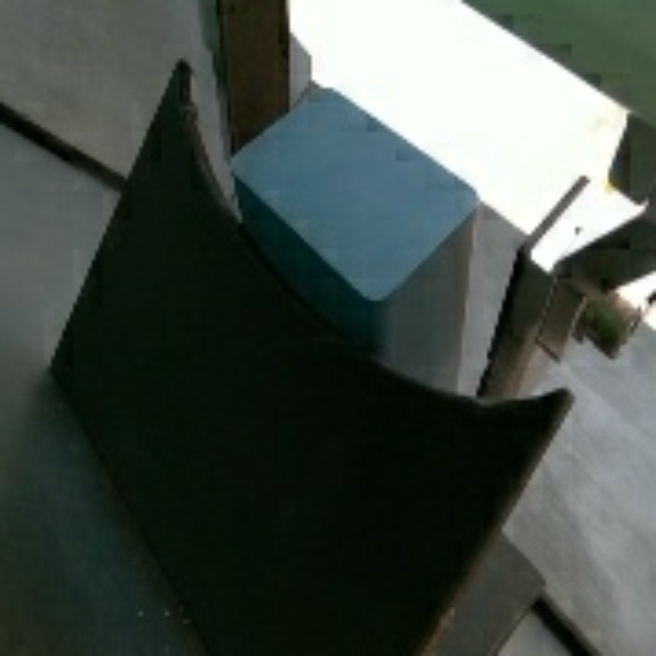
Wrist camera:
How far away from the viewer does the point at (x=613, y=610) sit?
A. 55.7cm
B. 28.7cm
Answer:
B
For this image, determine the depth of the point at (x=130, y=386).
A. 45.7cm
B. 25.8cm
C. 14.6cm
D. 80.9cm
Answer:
C
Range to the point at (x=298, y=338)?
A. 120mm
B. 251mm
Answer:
A
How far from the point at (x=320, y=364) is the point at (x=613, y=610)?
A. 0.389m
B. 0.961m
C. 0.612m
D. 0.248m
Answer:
D
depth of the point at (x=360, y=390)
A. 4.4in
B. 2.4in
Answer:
A
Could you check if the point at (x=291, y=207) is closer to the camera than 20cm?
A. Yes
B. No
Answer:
A
